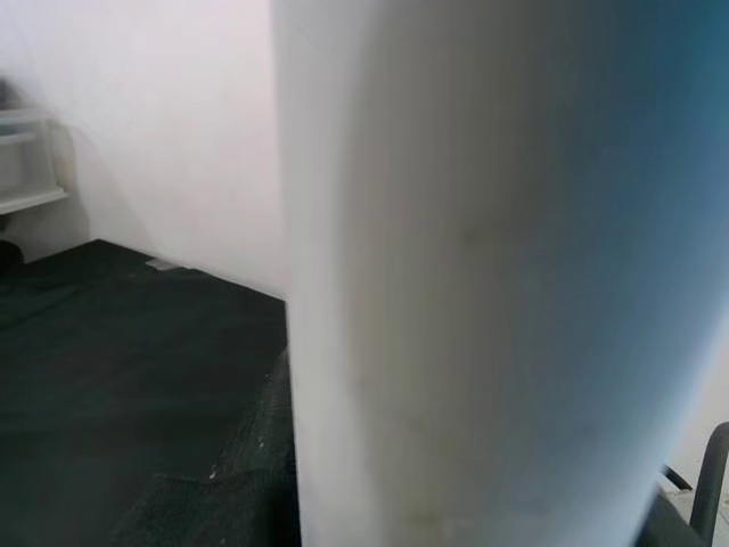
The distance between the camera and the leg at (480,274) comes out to 0.051 metres.
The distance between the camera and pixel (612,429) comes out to 0.062 metres.
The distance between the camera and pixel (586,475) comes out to 0.062 metres.
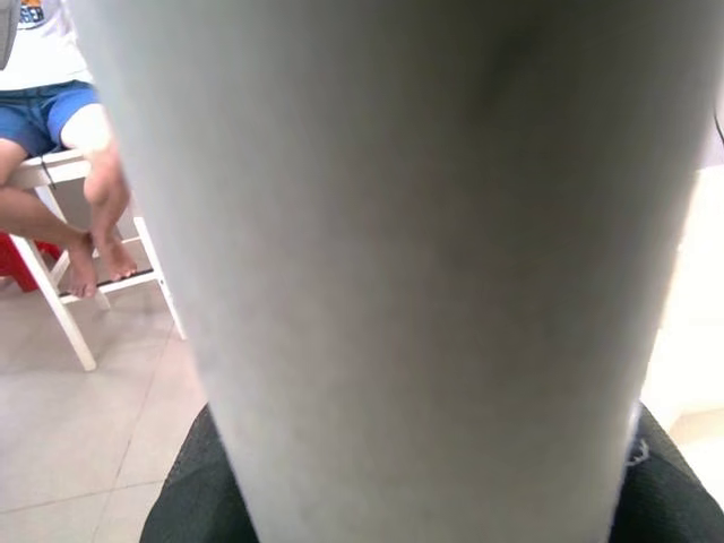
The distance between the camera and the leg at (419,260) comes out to 0.048 metres.
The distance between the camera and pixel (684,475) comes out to 0.063 metres.
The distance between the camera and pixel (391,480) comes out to 0.060 metres.
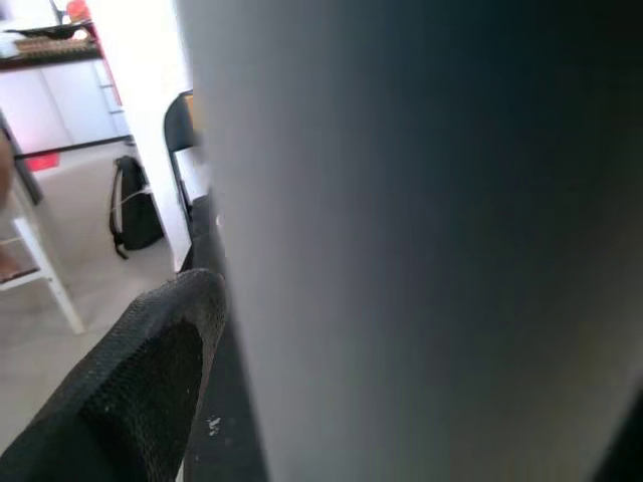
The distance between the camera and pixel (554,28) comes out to 0.038 metres.
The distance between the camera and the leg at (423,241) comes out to 0.047 metres.
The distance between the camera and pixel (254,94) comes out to 0.046 metres.
